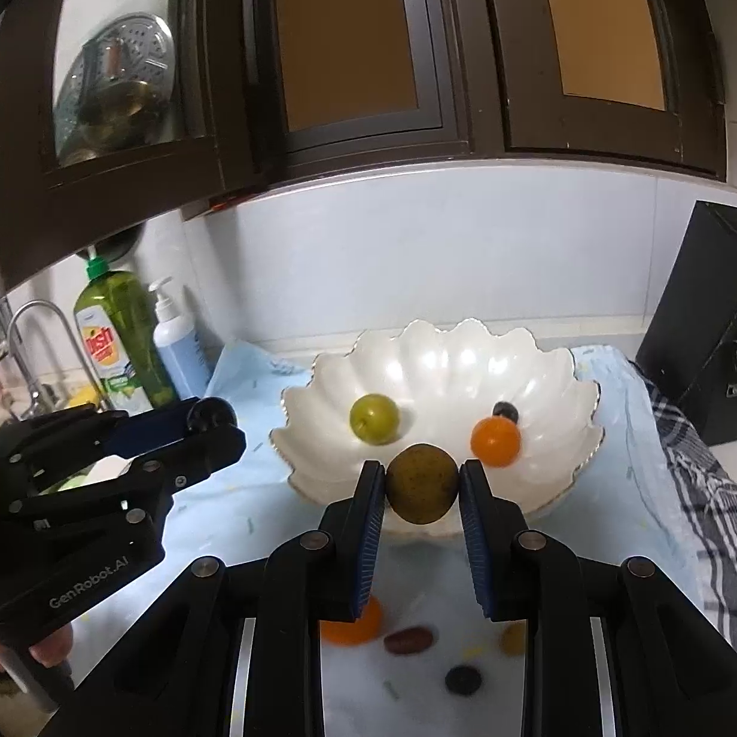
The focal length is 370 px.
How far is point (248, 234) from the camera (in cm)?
38.8
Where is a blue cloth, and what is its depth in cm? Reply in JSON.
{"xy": [626, 498], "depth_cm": 26.4}
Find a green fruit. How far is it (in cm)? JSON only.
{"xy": [374, 418], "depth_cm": 33.3}
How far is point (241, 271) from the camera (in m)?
0.415
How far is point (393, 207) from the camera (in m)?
0.373
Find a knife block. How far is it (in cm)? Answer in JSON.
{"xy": [715, 330], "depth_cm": 25.1}
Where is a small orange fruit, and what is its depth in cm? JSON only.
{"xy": [495, 441], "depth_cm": 30.1}
